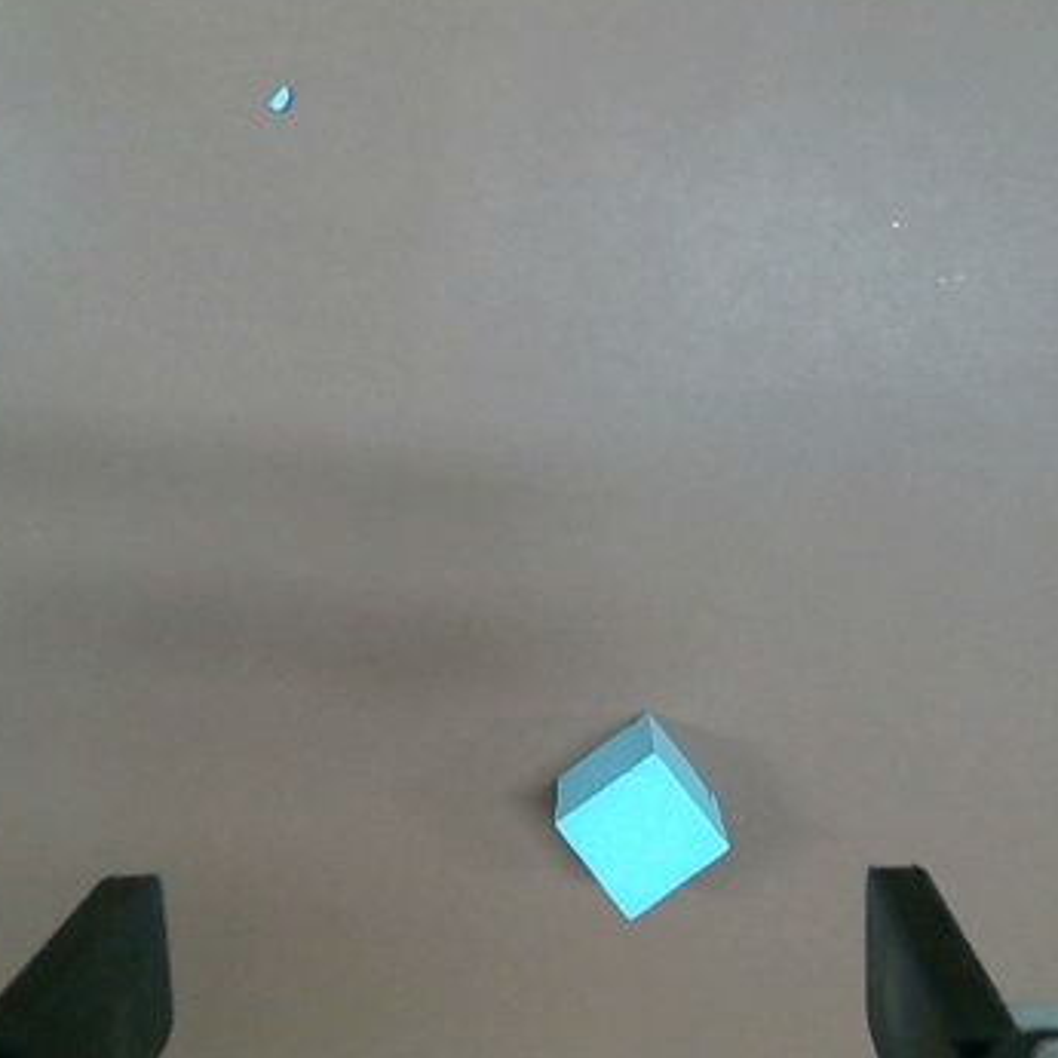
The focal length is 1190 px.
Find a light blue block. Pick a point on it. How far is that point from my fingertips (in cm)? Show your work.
Where the fingertips would meet: pixel (521, 884), depth ≈ 16.4 cm
Light blue block: pixel (642, 823), depth ≈ 54.3 cm
Forward = object depth - fingertip depth = 54.3 - 16.4 = 37.9 cm
Right of the fingertips ≈ 3.1 cm
Down from the fingertips ≈ 11.0 cm
Distance = √(forward² + right² + down²) = √(37.9² + 3.1² + 11.0²) = 39.6 cm
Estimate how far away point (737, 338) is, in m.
0.58
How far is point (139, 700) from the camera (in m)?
0.60
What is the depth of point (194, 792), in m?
0.61
